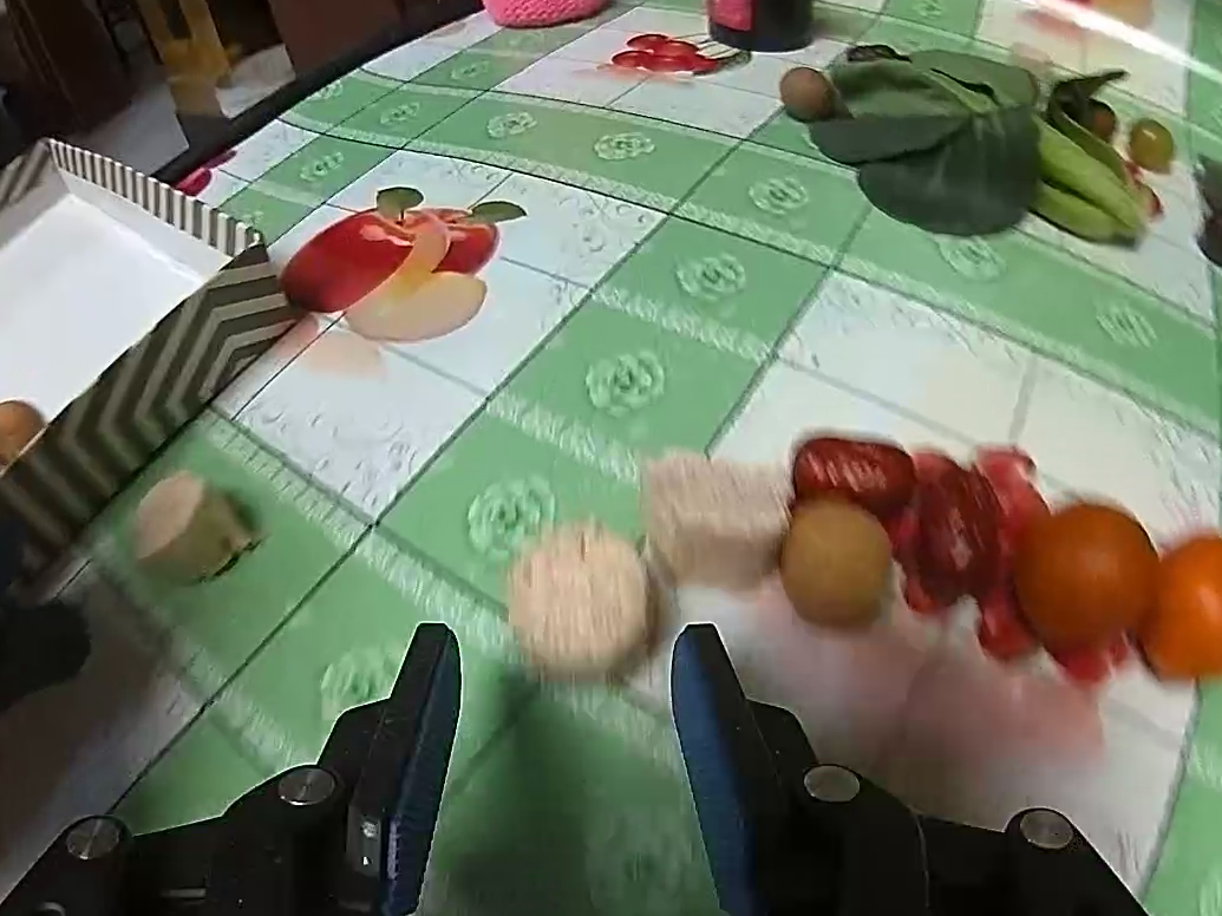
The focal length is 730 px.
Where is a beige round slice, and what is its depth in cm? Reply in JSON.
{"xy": [581, 600], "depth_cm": 13.5}
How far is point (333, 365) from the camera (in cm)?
21.5
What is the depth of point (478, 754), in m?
0.137
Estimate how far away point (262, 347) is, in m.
0.221
